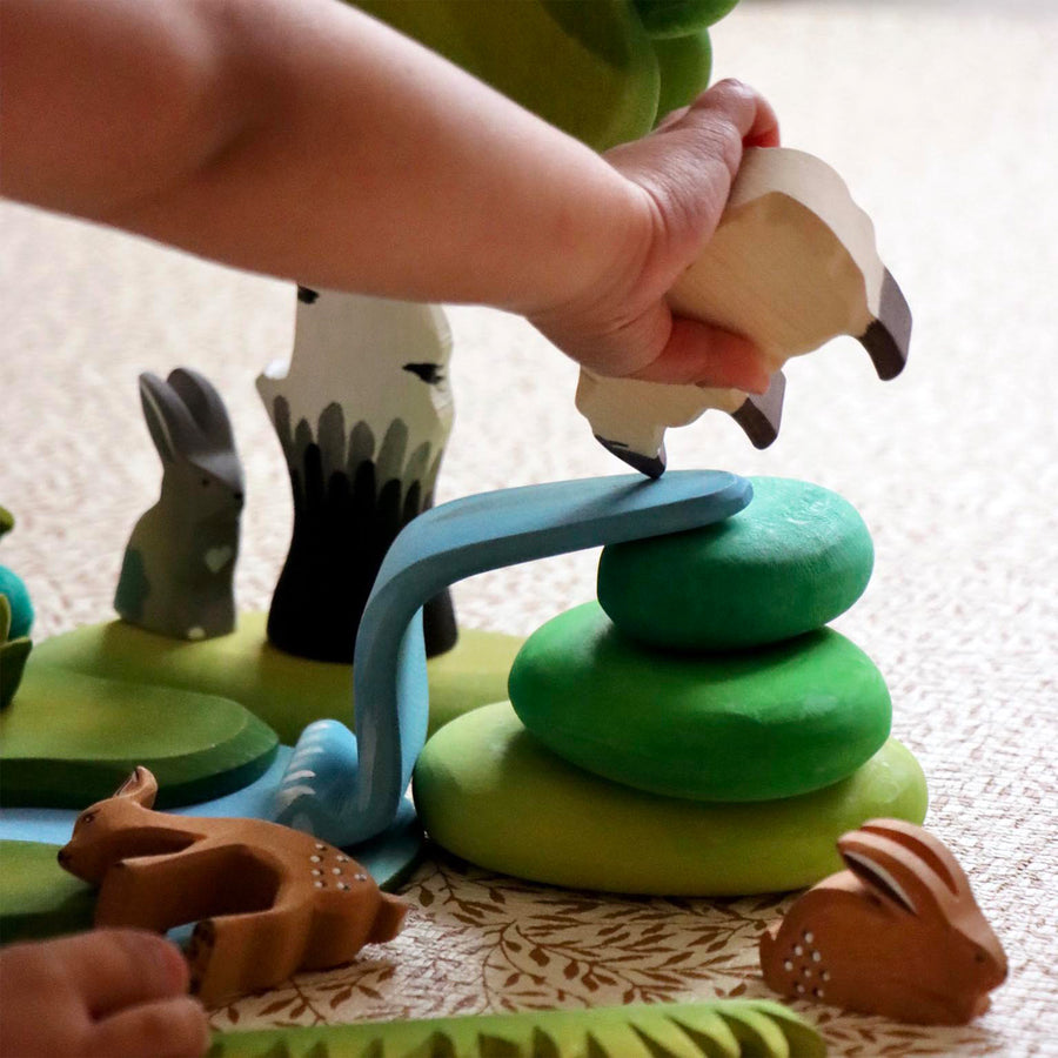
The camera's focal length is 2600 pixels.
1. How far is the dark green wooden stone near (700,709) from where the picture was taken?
51.4 cm
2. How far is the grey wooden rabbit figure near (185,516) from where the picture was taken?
63.5 cm
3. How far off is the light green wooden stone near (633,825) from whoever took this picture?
52.3 cm
